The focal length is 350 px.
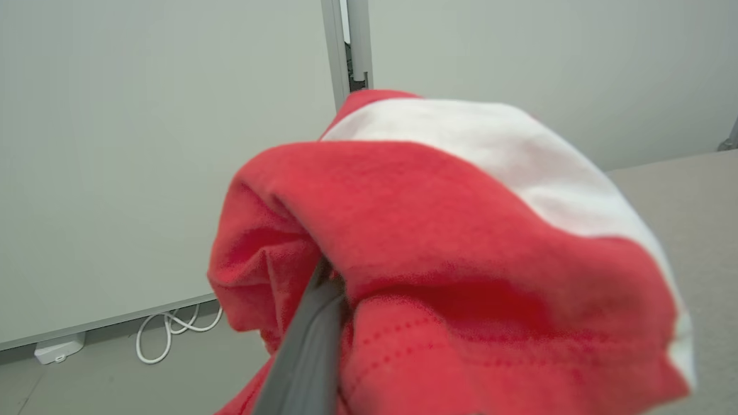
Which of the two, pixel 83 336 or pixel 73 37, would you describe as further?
pixel 83 336

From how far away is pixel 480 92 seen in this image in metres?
0.714

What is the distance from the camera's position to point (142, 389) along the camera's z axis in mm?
671

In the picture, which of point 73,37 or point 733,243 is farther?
point 73,37

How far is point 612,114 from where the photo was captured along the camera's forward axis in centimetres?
82.4

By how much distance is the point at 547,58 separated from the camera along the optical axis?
2.343ft

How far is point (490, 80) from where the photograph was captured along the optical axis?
70.8 cm

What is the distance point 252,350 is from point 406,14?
734 millimetres

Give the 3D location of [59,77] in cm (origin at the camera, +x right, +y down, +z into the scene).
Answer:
(-48.2, -20.3, 51.7)

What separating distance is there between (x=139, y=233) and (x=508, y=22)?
2.702ft

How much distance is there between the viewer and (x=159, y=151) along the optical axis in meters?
0.611

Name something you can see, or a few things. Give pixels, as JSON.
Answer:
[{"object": "jersey", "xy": [465, 248]}]

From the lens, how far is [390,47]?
0.631 metres

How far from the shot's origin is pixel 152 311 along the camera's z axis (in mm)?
766

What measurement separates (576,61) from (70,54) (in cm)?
92.2

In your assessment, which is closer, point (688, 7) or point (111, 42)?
point (111, 42)

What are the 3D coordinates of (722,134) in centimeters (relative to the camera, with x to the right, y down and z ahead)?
(100.2, -20.9, 95.4)

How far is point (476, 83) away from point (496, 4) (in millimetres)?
139
